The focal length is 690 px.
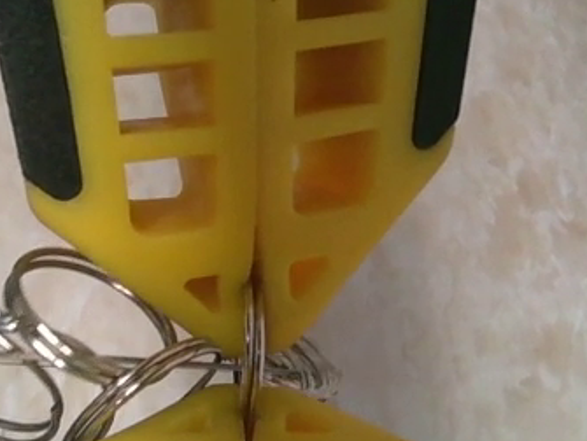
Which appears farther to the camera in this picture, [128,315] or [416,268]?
[416,268]

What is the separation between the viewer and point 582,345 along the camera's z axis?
57.8 centimetres

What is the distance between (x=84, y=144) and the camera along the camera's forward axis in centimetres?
7.1

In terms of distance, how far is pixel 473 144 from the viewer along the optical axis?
1.905 feet

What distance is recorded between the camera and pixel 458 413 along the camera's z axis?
50.0 cm

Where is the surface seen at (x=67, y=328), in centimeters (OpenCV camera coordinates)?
(-12.7, 6.0, 38.3)

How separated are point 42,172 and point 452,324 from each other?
0.476 metres

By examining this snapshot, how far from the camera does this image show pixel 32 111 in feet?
0.222

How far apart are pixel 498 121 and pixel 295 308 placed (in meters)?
0.550

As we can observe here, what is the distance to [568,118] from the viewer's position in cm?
65.1

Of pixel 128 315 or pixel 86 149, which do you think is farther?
pixel 128 315

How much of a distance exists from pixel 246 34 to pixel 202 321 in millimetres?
37

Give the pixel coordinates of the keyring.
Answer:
[20, 373]

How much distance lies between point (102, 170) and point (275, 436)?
0.116 ft

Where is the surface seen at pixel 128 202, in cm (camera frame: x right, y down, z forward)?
(-1.9, -0.2, 8.0)

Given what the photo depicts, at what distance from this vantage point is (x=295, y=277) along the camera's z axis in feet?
0.300

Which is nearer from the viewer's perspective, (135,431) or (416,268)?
(135,431)

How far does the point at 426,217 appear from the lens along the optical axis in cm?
53.3
